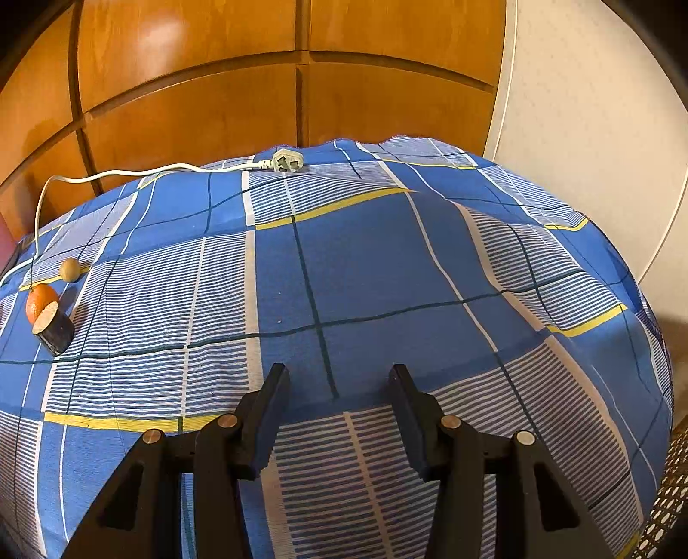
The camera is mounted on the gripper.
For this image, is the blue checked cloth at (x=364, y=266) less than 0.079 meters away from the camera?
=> no
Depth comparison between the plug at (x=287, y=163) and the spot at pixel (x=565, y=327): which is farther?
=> the plug at (x=287, y=163)
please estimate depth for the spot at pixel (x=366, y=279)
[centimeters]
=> roughly 16.9 centimeters
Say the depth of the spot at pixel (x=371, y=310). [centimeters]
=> roughly 15.2 centimeters
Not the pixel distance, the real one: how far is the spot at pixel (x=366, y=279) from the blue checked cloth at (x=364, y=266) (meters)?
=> roughly 0.012 meters
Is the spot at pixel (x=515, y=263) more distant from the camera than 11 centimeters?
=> yes
